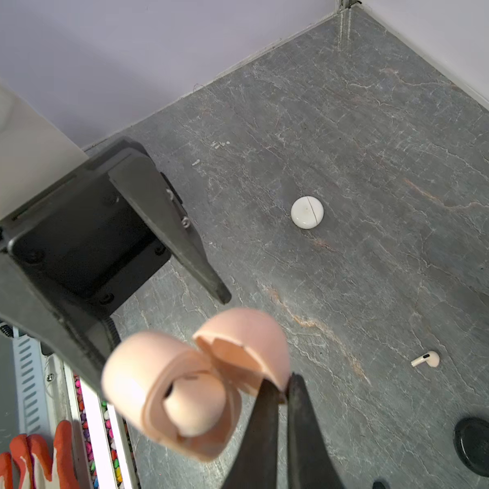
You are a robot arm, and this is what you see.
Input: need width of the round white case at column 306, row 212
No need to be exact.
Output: ~50 mm
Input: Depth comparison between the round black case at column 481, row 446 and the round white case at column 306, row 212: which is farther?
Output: the round white case
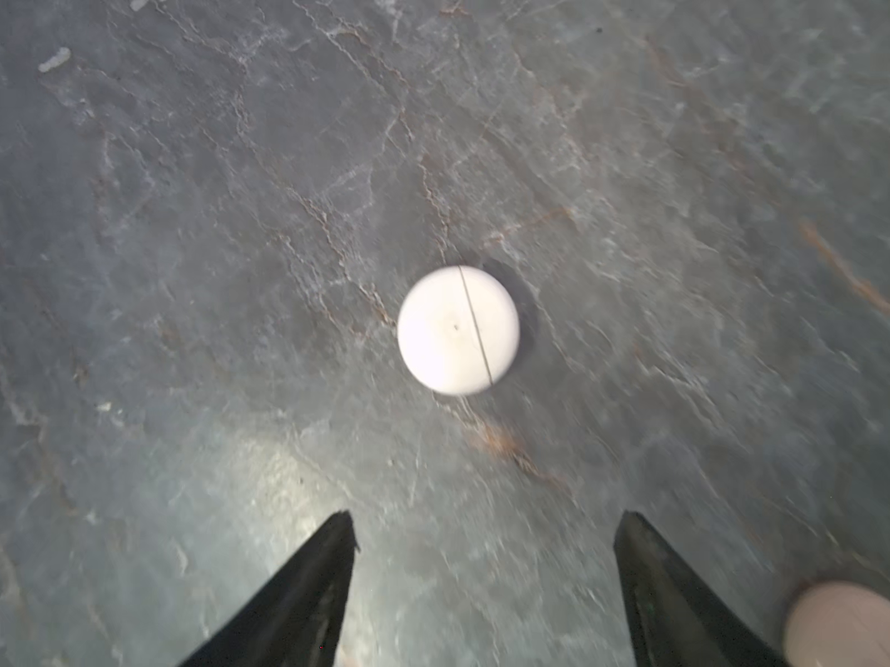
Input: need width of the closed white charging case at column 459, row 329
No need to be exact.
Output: ~50 mm
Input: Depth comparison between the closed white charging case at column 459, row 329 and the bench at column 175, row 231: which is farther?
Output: the bench
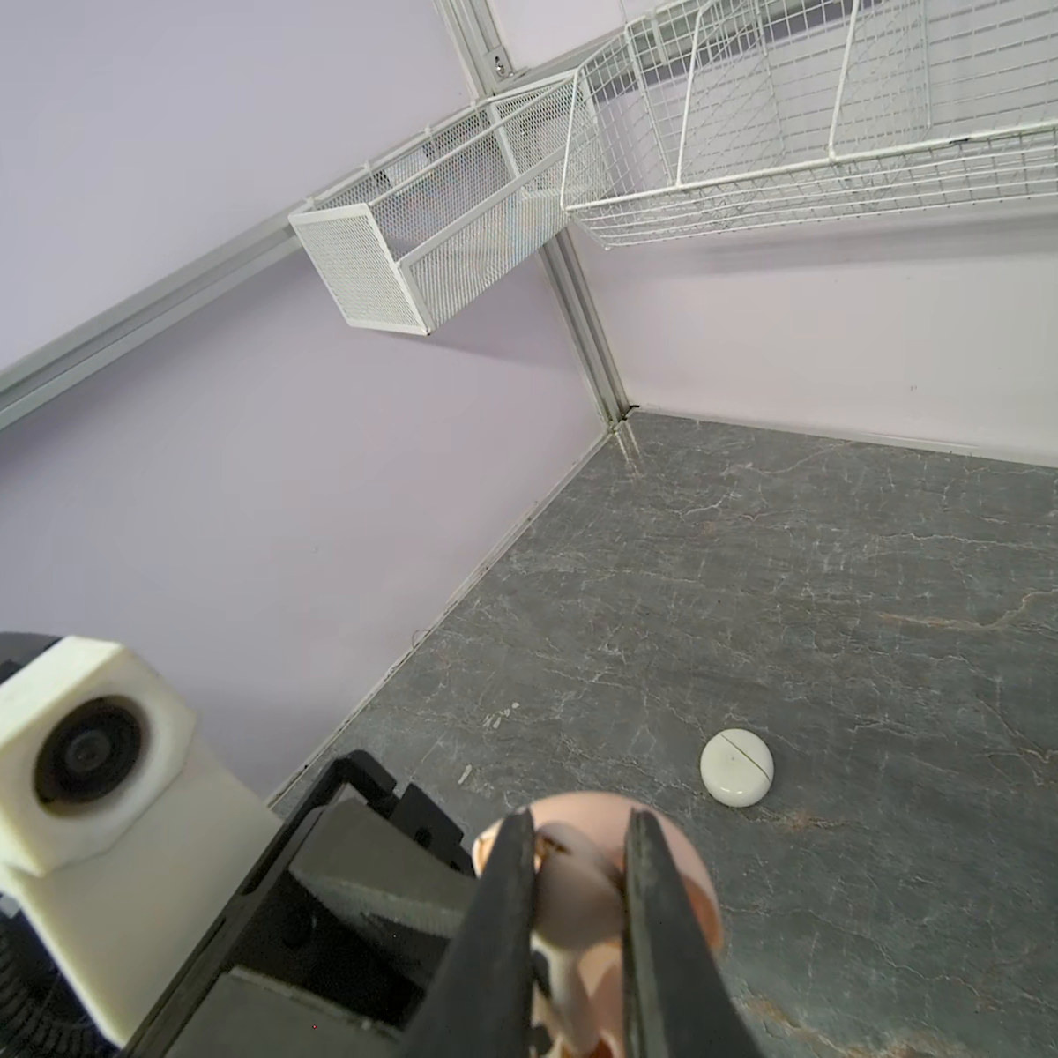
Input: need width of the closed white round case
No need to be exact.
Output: ~50 mm
